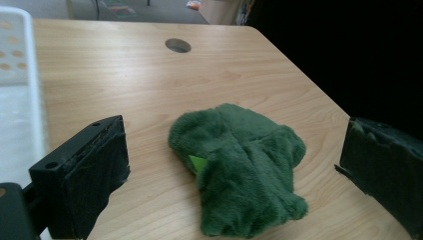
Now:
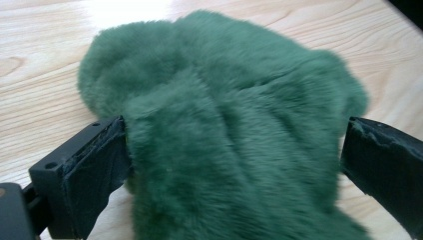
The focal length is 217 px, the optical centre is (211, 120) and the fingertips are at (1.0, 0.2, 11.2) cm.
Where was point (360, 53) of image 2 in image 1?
[309, 123]
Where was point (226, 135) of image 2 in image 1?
[248, 158]
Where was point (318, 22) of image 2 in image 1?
[284, 104]
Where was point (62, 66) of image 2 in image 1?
[148, 126]
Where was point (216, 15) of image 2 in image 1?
[234, 106]
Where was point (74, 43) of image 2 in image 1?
[152, 114]
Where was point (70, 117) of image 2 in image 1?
[157, 153]
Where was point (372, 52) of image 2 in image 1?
[316, 122]
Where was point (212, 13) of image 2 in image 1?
[232, 105]
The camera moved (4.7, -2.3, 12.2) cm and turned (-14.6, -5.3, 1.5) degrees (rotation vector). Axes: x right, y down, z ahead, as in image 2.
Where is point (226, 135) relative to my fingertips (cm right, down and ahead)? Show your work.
In image 1: (248, 158)
Lens distortion: small
Corrected for the turn = (248, 158) rotated by (14.6, 5.3, -1.5) degrees = (269, 101)
Parallax in x = 269 - 226 = 43 px
Pixels from centre = 269 - 211 = 58 px
Depth = (focal length * move right - pixels from centre * move ahead) / parallax = (217 * 4.7 - 58 * 12.2) / 43 = (1019.9 - 707.6) / 43 = 312.3 / 43 = 7.3 cm
Right of the camera = (x - centre x) * depth / focal length = (226 - 211) * 7.3 / 217 = 0.5 cm
Down from the camera = (y - centre y) * depth / focal length = (135 - 120) * 7.3 / 217 = 0.5 cm
From the fingertips = (right, down, depth) - fingertips = (0.5, 0.5, 7.3) - (1.0, 0.2, 11.2) = (-0.5, 0.3, -3.9) cm
Between the fingers? maybe
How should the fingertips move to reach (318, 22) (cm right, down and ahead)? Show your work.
In image 1: (284, 104)
Lens distortion: small
Corrected for the turn = (284, 104) rotated by (14.6, 5.3, -1.5) degrees = (311, 42)
Parallax in y = 42 - 22 = 20 px
Pixels from centre = 42 - 120 = -78 px
Depth = (focal length * move down - pixels from centre * move ahead) / parallax = (217 * (-2.3) - (-78) * 12.2) / 20 = (-499.1 - (-951.6)) / 20 = 452.5 / 20 = 22.6 cm
Right of the camera ~ 11.3 cm
Down from the camera ~ -10.2 cm
From the fingertips = (right, down, depth) - fingertips = (11.3, -10.2, 22.6) - (1.0, 0.2, 11.2) = (10.3, -10.4, 11.4) cm
Between the fingers? no
